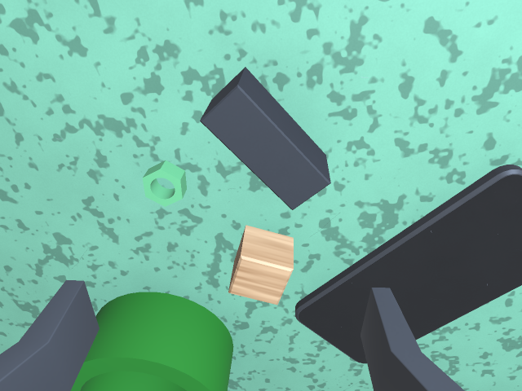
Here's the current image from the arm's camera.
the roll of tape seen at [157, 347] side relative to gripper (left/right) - Left.
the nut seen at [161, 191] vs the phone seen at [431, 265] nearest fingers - The nut.
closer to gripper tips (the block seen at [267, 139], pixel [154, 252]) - The block seen at [267, 139].
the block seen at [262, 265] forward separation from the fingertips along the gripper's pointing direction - 6.8 cm.
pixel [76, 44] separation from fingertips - 13.5 cm.
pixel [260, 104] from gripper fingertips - 8.0 cm.
